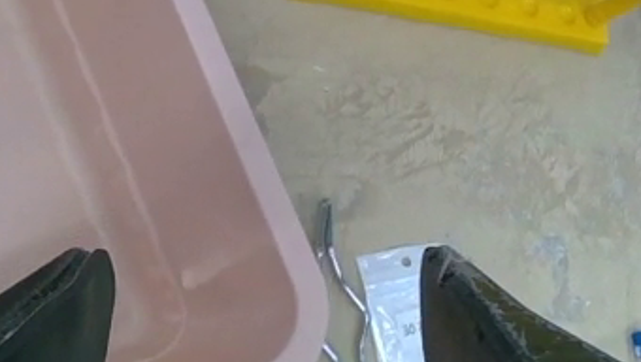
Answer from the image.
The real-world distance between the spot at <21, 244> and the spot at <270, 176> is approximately 6.1 inches.
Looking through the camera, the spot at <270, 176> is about 10.7 inches away.
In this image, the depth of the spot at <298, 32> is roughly 18.0 inches.
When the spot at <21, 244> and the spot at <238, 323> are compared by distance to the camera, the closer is the spot at <238, 323>.
